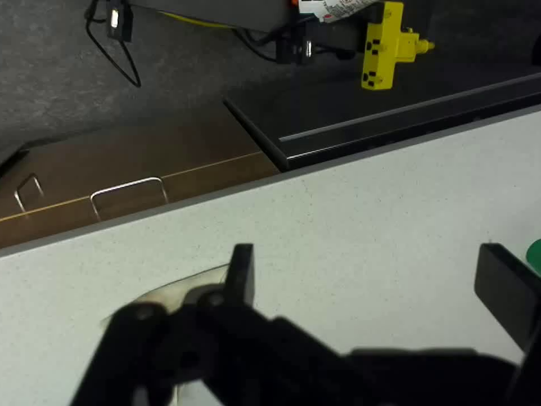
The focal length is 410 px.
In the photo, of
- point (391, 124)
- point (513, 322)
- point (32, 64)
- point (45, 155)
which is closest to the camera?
point (513, 322)

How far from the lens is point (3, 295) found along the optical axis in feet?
1.727

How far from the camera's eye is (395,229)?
624mm

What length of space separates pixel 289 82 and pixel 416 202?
0.923 metres

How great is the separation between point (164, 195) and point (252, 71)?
0.863m

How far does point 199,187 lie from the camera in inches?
24.84

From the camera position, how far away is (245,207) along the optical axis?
552 mm

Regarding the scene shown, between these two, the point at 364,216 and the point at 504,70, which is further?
the point at 504,70

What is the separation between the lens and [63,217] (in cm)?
62.9

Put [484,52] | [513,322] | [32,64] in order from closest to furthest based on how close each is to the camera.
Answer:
[513,322], [32,64], [484,52]

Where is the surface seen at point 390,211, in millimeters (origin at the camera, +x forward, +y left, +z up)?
(609, -179, -12)

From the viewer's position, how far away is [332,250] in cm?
61.1

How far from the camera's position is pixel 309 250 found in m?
0.602

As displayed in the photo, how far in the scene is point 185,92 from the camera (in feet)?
4.450

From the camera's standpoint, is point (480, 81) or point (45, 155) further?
point (45, 155)

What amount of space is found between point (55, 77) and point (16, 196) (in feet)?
2.171

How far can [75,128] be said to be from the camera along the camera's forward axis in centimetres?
134.8

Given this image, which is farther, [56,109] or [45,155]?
[56,109]

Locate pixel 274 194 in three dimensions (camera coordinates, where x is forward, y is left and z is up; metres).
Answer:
(0.555, -0.006, 0.012)

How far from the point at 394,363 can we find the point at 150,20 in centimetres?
135.8

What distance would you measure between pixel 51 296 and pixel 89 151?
20.87 inches

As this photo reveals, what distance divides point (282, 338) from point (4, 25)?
143.8cm

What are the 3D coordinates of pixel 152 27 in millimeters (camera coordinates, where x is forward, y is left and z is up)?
(1266, 356, 530)
